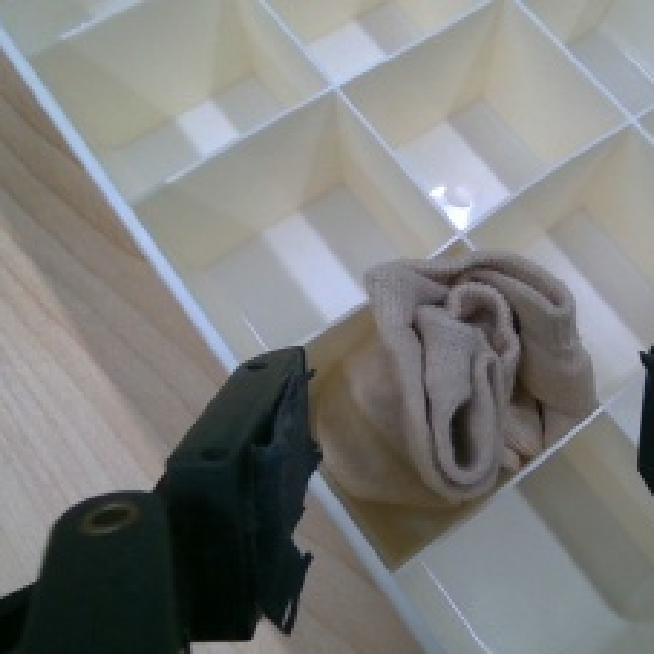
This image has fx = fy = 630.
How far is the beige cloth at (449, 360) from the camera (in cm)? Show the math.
Actual span ≈ 5.4 cm
Endpoints: (437, 260), (467, 500)
Span in the image = √((467 − 437)² + (500 − 260)²) = 242 px
Distance = focal length × actual span ÷ span in the image = 630 × 5.4 ÷ 242 = 14.1 cm
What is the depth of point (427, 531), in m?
0.185
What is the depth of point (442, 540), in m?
0.181
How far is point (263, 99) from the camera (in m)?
0.230
